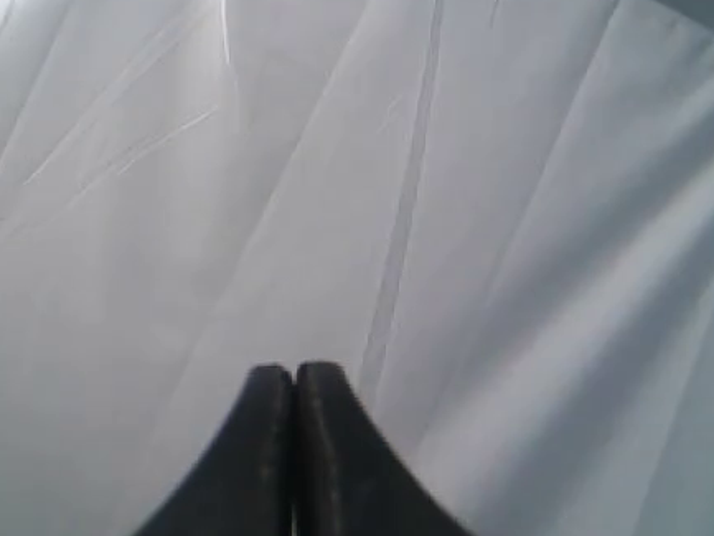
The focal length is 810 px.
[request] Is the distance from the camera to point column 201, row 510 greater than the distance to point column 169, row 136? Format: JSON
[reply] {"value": false}
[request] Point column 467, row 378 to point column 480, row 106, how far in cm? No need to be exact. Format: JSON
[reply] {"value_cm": 32}
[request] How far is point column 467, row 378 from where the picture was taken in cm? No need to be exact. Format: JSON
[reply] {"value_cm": 96}
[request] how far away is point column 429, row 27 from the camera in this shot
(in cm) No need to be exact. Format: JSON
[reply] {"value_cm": 97}
